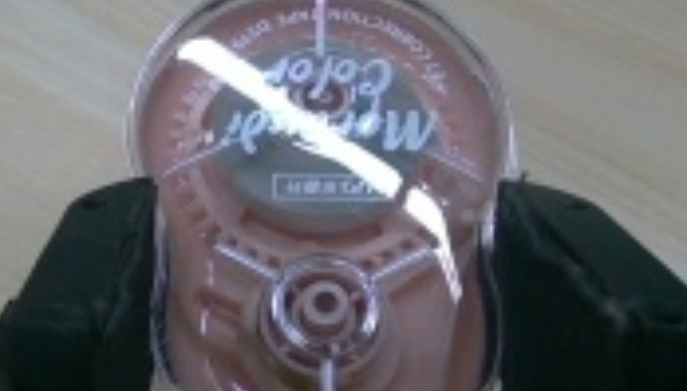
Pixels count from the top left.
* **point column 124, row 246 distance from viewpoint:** 8.0 centimeters
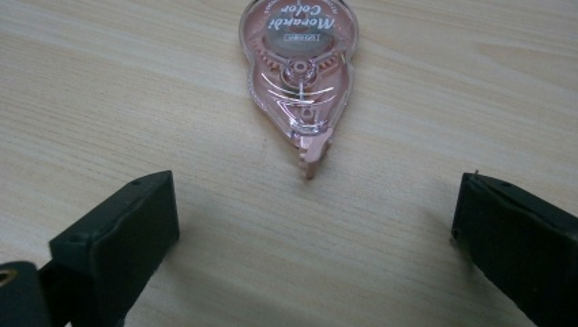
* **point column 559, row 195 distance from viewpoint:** 10.6 centimeters
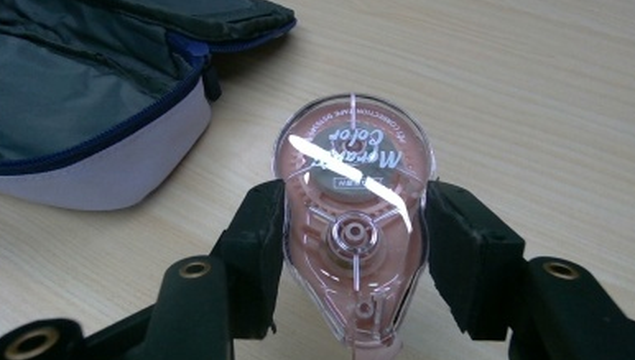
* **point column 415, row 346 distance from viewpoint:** 15.6 centimeters
